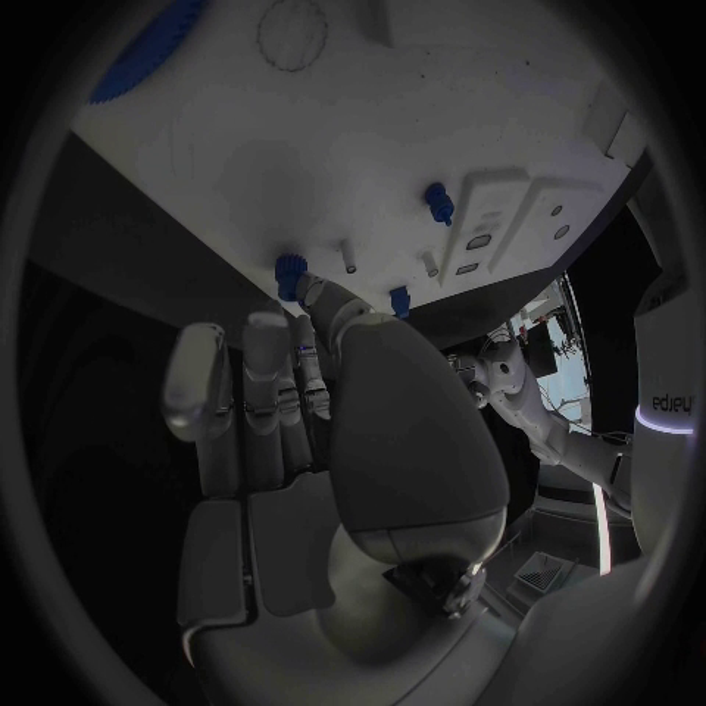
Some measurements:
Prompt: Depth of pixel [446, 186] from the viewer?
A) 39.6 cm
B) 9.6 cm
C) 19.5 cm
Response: B) 9.6 cm

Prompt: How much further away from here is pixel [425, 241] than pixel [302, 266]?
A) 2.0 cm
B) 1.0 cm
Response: A) 2.0 cm

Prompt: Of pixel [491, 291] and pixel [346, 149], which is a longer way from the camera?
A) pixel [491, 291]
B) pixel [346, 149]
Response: A) pixel [491, 291]

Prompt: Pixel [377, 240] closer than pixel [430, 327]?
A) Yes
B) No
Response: A) Yes

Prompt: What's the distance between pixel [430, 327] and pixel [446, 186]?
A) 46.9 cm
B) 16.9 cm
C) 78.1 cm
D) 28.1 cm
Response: D) 28.1 cm

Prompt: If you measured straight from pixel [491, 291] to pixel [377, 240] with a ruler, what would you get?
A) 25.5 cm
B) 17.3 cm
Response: A) 25.5 cm

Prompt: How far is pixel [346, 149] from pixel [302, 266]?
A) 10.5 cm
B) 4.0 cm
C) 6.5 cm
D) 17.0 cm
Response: C) 6.5 cm

